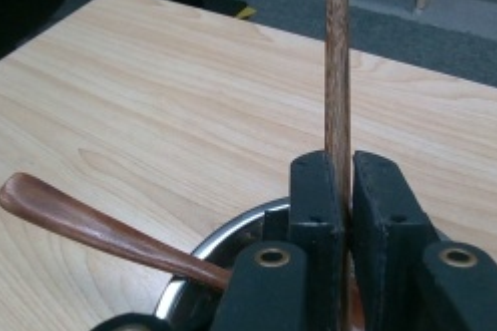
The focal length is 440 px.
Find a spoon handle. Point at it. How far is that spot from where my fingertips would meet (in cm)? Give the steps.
Where the fingertips would meet: at (337, 185), depth ≈ 11.2 cm
Spoon handle: at (31, 197), depth ≈ 16.7 cm
Ahead = object depth - fingertip depth = 16.7 - 11.2 = 5.5 cm
Right of the fingertips ≈ -11.4 cm
Down from the fingertips ≈ 0.8 cm
Straight-line distance = √(ahead² + right² + down²) = √(5.5² + (-11.4)² + 0.8²) = 12.7 cm
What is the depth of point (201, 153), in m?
0.294
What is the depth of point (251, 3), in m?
1.554
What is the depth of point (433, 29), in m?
1.355
